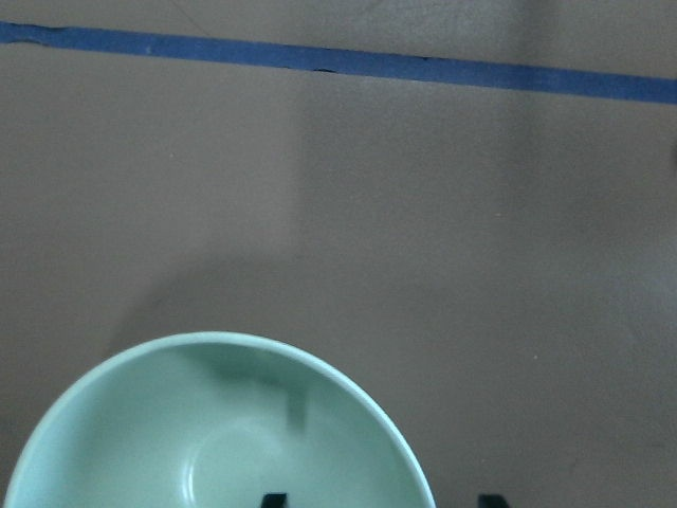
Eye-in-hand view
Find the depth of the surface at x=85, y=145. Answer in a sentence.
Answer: The surface at x=85, y=145 has a depth from the camera of 21.0 centimetres.
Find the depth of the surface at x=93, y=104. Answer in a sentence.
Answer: The surface at x=93, y=104 has a depth from the camera of 21.0 centimetres.
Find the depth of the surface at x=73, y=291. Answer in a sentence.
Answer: The surface at x=73, y=291 has a depth from the camera of 20.9 centimetres.
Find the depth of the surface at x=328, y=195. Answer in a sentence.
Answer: The surface at x=328, y=195 has a depth from the camera of 20.2 centimetres.
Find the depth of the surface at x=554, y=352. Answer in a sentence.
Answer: The surface at x=554, y=352 has a depth from the camera of 19.4 centimetres.
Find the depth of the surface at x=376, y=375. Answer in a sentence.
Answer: The surface at x=376, y=375 has a depth from the camera of 19.9 centimetres.
